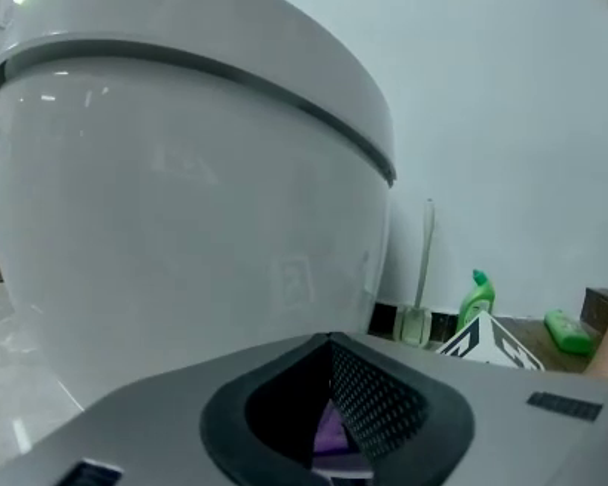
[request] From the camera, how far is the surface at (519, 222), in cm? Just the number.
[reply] 42.0
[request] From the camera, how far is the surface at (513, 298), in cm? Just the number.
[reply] 43.9
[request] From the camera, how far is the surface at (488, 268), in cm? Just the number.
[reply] 46.8
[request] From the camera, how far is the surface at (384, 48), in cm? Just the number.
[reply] 52.5
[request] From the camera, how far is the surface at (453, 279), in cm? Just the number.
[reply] 51.2
